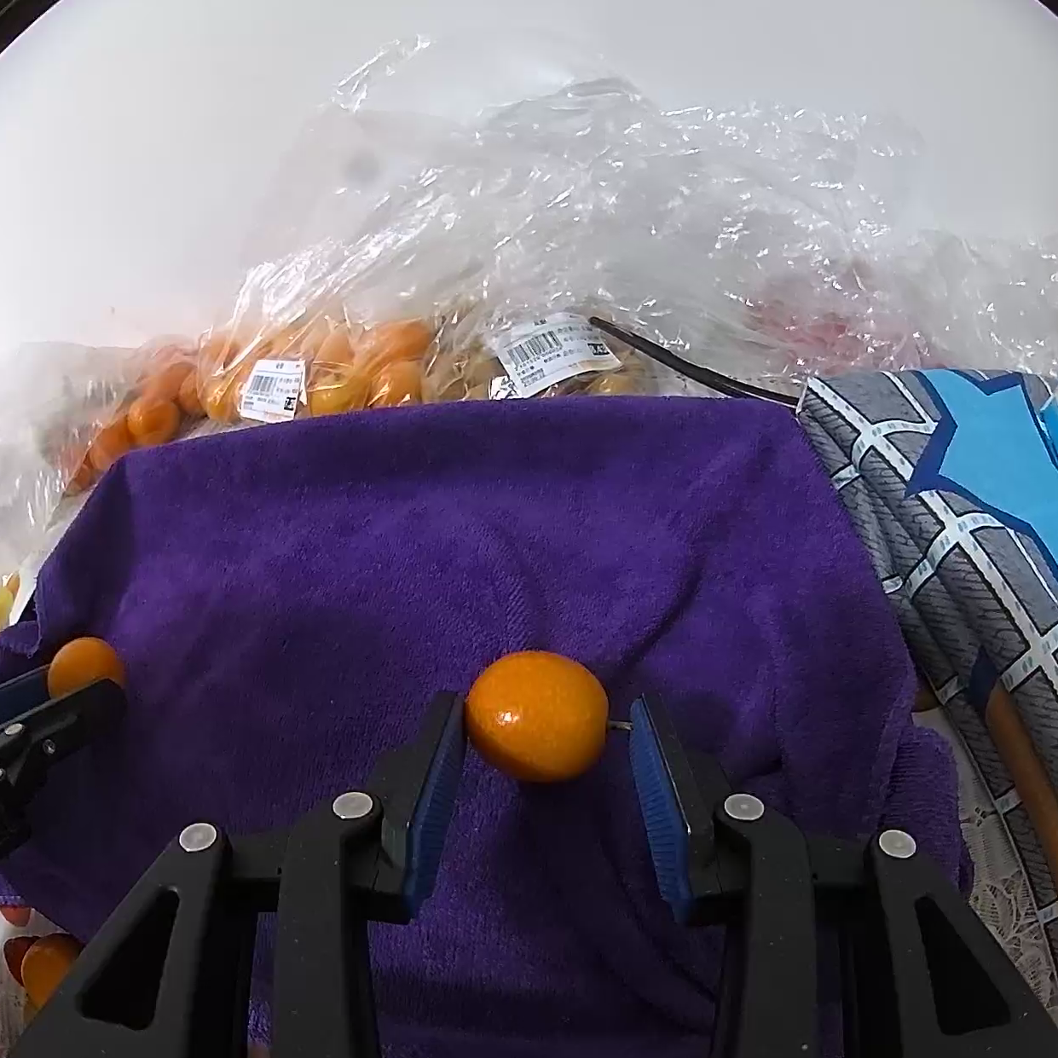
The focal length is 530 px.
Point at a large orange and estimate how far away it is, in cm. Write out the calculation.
Position in the image: (535, 707)
Opposite edges: (537, 651), (537, 781)
Size in the image = 781 - 651 = 130 px
Real size ≈ 2.9 cm
Depth = focal length · real size / size in the image = 530 · 2.9 / 130 = 11.8 cm
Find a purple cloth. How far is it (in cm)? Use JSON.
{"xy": [284, 587], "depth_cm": 18.2}
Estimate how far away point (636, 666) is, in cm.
14.8
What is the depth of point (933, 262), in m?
0.228
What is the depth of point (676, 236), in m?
0.236
